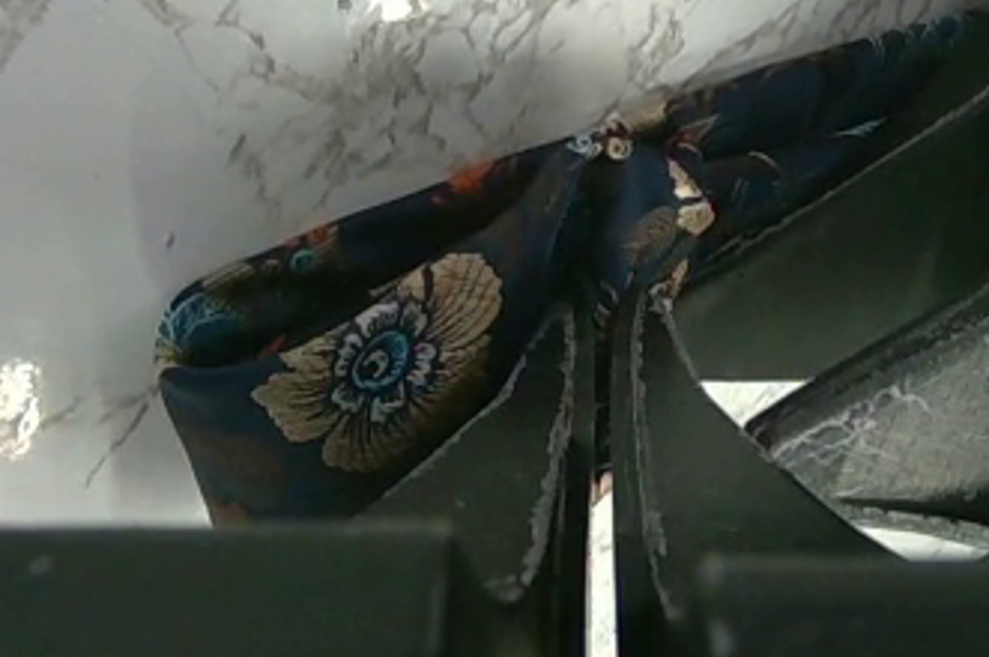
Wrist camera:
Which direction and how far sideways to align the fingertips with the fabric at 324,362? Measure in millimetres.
Probably 29 millimetres left.
